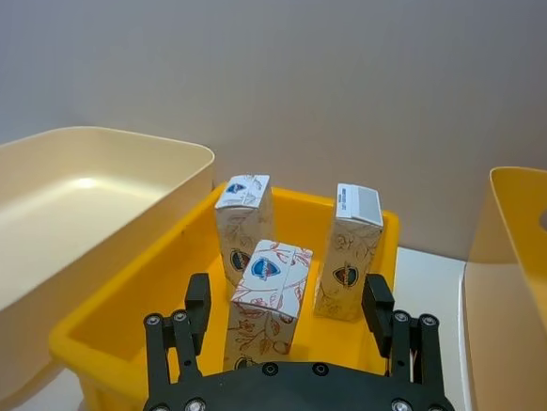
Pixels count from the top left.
Input: What is the true 3D distance from the back cartons @ x=350, y=250 to the point at x=237, y=233 in millimetres? Return JSON.
Output: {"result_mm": 86}
Input: Find the distance between the point at x=352, y=45 and the camera. (Unit: millimetres) Return JSON.
Output: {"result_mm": 359}
Input: Are the camera and the back cartons @ x=350, y=250 separated by more than 140 millimetres? Return JSON.
Output: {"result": true}
Input: What is the distance between the point at x=33, y=230 and the point at x=201, y=400, measured point to point in millimetres? Return JSON.
Output: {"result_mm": 400}
